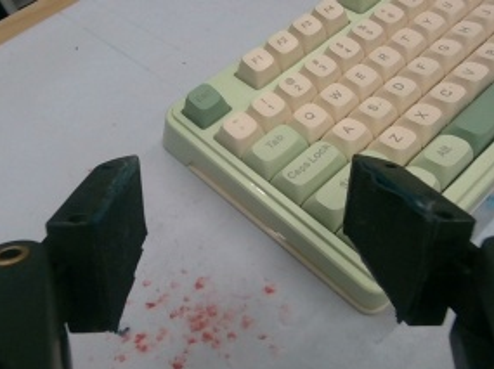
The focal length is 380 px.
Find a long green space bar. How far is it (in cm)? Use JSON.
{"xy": [491, 111], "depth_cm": 16.7}
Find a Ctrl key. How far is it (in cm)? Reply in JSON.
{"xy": [205, 108], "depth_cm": 18.7}
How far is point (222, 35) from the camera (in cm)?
28.7
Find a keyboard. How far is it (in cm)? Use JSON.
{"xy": [430, 84], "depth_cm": 18.4}
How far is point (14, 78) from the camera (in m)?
0.30
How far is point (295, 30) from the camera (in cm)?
20.9
